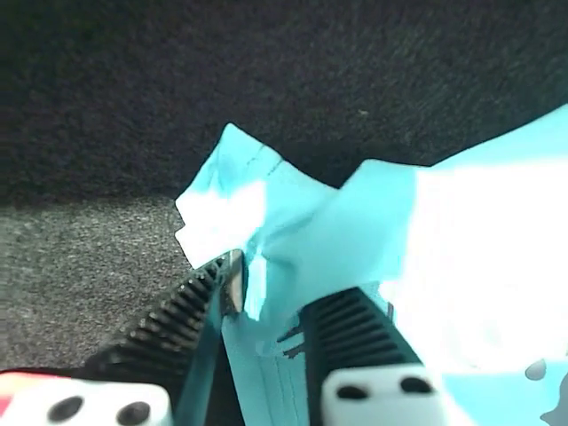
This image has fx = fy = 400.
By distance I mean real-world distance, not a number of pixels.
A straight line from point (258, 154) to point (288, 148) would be 11 mm long.
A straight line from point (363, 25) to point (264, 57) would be 31 mm long.
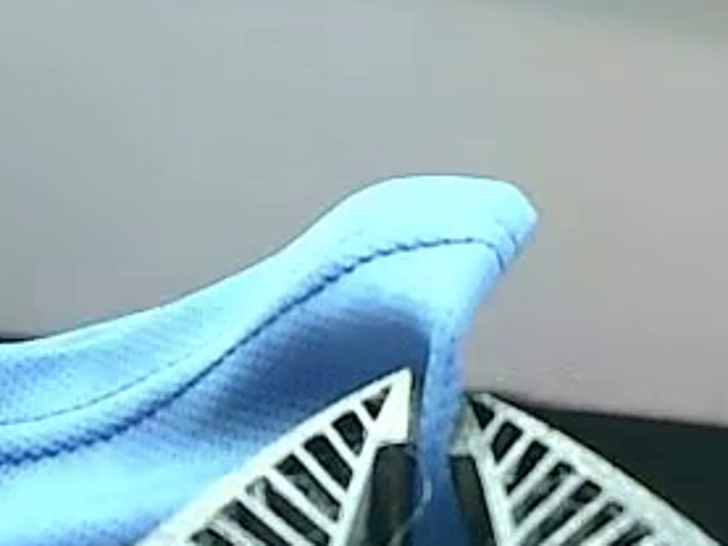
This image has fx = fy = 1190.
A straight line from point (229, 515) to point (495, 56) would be 352 mm long.
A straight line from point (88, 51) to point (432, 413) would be 350 mm long.
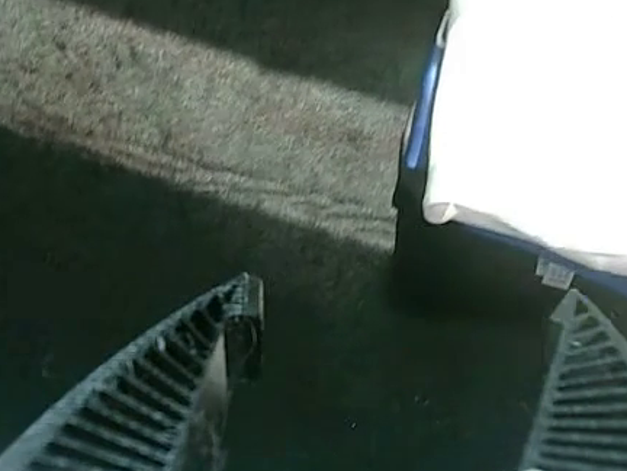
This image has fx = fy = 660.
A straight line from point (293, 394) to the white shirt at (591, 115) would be 191 mm long.
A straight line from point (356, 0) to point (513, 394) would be 227 mm long.
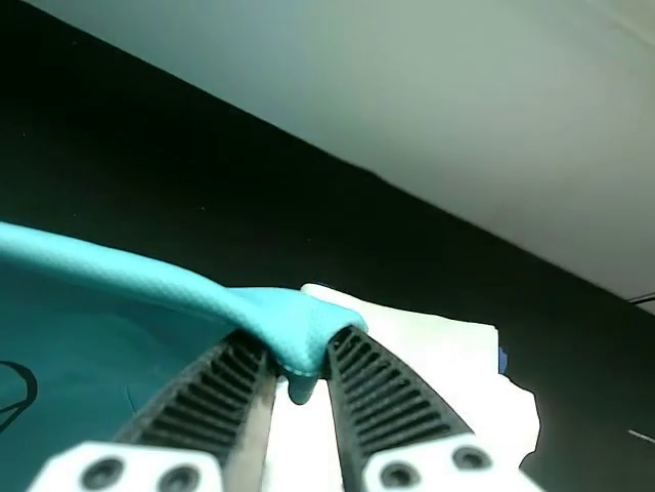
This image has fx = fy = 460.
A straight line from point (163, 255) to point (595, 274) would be 472 mm long.
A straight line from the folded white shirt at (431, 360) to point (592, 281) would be 314 mm long.
